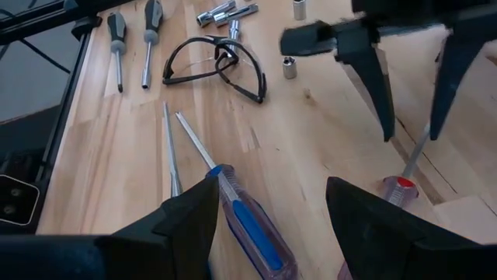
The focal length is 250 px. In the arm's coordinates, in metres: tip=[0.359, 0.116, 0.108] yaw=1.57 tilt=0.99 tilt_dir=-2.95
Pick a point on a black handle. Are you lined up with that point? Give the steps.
Black handle: at (116, 22)
Going straight down, the gripper lands at: (301, 242)
Gap right in the image ≈ -0.259 m
Gap up in the image ≈ 0.349 m
Image right, in the arm's axes = (cos(yaw), sin(yaw)) = (cos(1.57), sin(1.57)) = (0.001, 1.000)
Image up, in the arm's axes = (-sin(yaw), cos(yaw)) = (-1.000, 0.001)
Move = gap right · image right + gap up · image up = -0.259 · (0.001, 1.000) + 0.349 · (-1.000, 0.001) = (-0.349, -0.259) m
New position = tip + move = (0.359, 0.116) + (-0.349, -0.259) = (0.010, -0.143) m
Length of the move = √((-0.349)² + (-0.259)²) = 0.435 m
Lined up (within 0.02 m)? 0.435 ≥ 0.02, so no
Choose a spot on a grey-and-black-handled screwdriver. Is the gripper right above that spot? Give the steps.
Grey-and-black-handled screwdriver: at (154, 15)
Going straight down, the gripper lands at: (301, 242)
Gap right in the image ≈ -0.193 m
Gap up in the image ≈ 0.349 m
Image right, in the arm's axes = (cos(yaw), sin(yaw)) = (cos(1.57), sin(1.57)) = (0.001, 1.000)
Image up, in the arm's axes = (-sin(yaw), cos(yaw)) = (-1.000, 0.001)
Move = gap right · image right + gap up · image up = -0.193 · (0.001, 1.000) + 0.349 · (-1.000, 0.001) = (-0.349, -0.193) m
New position = tip + move = (0.359, 0.116) + (-0.349, -0.193) = (0.010, -0.077) m
Length of the move = √((-0.349)² + (-0.193)²) = 0.399 m
Lined up (within 0.02 m)? 0.399 ≥ 0.02, so no
